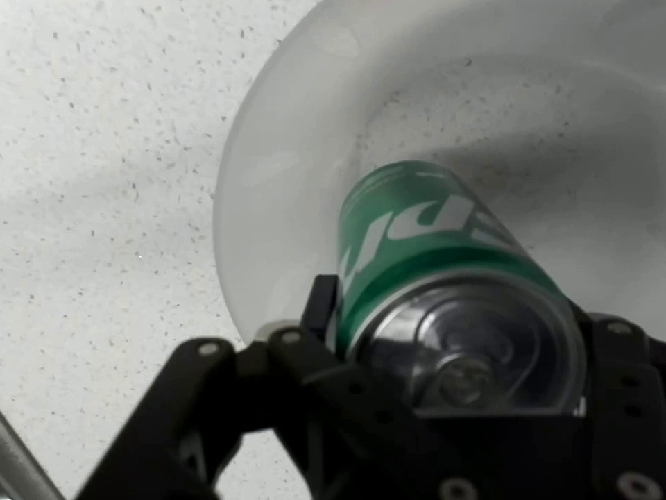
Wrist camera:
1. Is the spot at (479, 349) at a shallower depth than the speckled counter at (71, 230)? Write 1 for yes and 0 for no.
1
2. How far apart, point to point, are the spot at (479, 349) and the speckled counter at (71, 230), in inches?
9.6 inches
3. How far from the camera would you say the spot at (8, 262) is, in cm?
29.5 centimeters
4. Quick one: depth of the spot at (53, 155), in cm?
26.3 centimeters
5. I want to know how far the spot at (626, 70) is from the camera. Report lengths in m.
0.215 meters
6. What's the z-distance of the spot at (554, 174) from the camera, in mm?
244 millimeters
